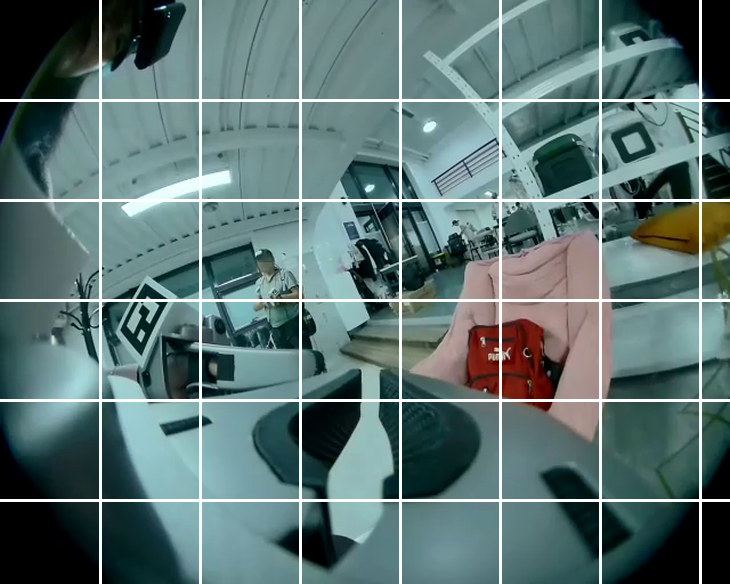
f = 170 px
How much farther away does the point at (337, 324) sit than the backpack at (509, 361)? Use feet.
7.7 feet
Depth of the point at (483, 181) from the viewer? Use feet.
13.7 feet
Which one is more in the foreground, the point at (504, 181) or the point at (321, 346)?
the point at (321, 346)
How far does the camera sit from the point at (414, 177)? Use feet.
16.0 feet
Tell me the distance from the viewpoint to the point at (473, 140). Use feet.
12.3 feet
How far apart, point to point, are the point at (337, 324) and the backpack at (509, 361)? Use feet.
8.5 feet
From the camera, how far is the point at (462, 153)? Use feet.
13.7 feet
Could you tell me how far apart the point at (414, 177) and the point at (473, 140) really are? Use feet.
7.3 feet
